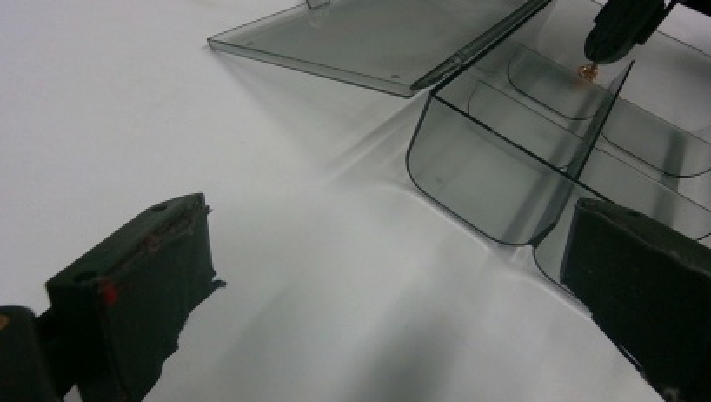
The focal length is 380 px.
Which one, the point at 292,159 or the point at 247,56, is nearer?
the point at 292,159

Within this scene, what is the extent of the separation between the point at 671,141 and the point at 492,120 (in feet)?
0.400

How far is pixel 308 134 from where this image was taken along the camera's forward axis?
0.572 feet

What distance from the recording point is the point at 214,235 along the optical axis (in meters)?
0.134

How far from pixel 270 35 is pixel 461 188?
0.148 m

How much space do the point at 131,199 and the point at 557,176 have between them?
148 millimetres

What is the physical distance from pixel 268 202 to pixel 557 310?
0.383 feet

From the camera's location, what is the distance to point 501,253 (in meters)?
0.153

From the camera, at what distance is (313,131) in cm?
17.6

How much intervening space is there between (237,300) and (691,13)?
543 mm

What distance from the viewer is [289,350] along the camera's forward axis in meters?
0.115

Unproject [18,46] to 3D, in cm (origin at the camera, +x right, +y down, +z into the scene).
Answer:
(-15.9, -7.3, 17.4)

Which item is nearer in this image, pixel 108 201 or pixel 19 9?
pixel 108 201

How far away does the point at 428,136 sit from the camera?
0.472 feet

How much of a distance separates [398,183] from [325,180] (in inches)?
1.27

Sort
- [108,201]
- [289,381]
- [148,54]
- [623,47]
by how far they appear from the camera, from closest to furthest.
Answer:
[289,381]
[108,201]
[148,54]
[623,47]

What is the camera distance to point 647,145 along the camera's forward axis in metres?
0.223

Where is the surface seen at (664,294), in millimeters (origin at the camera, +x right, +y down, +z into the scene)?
(54, 17, 67)

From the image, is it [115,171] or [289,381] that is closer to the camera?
[289,381]

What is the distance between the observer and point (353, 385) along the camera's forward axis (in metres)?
0.112

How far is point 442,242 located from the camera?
0.495 ft

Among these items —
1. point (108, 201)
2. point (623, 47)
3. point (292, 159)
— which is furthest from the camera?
point (623, 47)

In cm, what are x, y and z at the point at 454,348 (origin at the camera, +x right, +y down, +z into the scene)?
(3.3, 4.9, 12.5)
